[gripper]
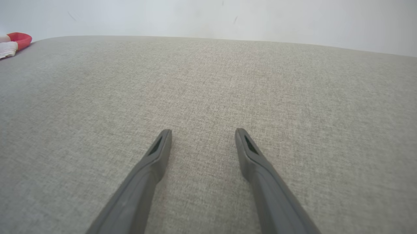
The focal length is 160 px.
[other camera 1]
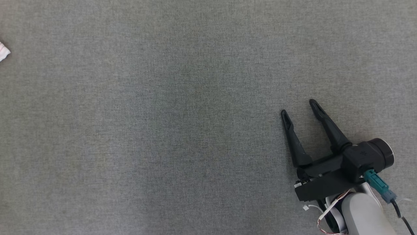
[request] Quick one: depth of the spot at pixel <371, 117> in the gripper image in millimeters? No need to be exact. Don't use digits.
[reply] One hundred eleven millimetres.
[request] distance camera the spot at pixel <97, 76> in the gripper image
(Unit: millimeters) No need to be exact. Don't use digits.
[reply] One hundred seventy-one millimetres.
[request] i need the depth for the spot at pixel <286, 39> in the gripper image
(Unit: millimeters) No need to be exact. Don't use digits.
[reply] Three hundred eighty-five millimetres.
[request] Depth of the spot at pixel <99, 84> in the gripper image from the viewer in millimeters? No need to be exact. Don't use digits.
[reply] One hundred fifty-nine millimetres.
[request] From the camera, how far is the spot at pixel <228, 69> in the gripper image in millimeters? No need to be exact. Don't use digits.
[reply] One hundred sixty-nine millimetres.
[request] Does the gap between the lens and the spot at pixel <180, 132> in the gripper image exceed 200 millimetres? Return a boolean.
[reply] False
